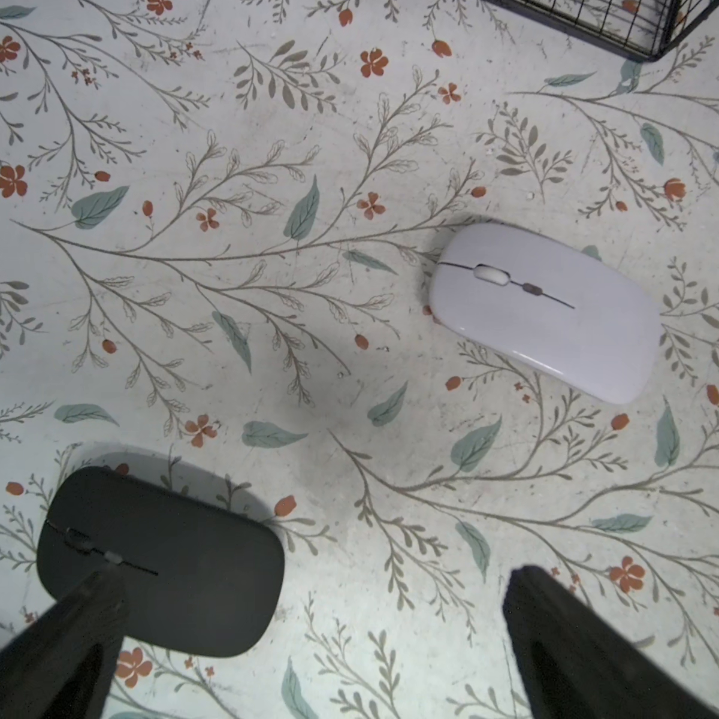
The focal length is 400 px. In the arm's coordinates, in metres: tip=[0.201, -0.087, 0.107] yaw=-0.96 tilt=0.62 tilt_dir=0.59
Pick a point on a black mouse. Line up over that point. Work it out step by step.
Black mouse: pixel (198, 558)
Going straight down, the gripper lands at: (309, 502)
Gap right in the picture ≈ -0.048 m
Gap up in the picture ≈ -0.018 m
Picture right, in the arm's axes = (cos(yaw), sin(yaw)) = (cos(-0.96), sin(-0.96)) = (0.574, -0.819)
Picture up, in the arm's axes = (-sin(yaw), cos(yaw)) = (0.819, 0.574)
Move = gap right · picture right + gap up · picture up = -0.048 · (0.574, -0.819) + (-0.018) · (0.819, 0.574) = (-0.042, 0.029) m
Target = tip + move = (0.201, -0.087) + (-0.042, 0.029) = (0.159, -0.058) m
Distance to move = √((-0.042)² + 0.029²) = 0.051 m
Lined up already (within 0.02 m)? 0.051 ≥ 0.02, so no
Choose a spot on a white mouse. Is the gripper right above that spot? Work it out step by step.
White mouse: pixel (521, 293)
Going straight down, the gripper lands at: (309, 502)
Gap right in the picture ≈ 0.096 m
Gap up in the picture ≈ 0.089 m
Picture right, in the arm's axes = (cos(yaw), sin(yaw)) = (cos(-0.96), sin(-0.96)) = (0.574, -0.819)
Picture up, in the arm's axes = (-sin(yaw), cos(yaw)) = (0.819, 0.574)
Move = gap right · picture right + gap up · picture up = 0.096 · (0.574, -0.819) + 0.089 · (0.819, 0.574) = (0.128, -0.028) m
Target = tip + move = (0.201, -0.087) + (0.128, -0.028) = (0.329, -0.115) m
Distance to move = √(0.128² + (-0.028)²) = 0.131 m
Lined up (within 0.02 m)? 0.131 ≥ 0.02, so no
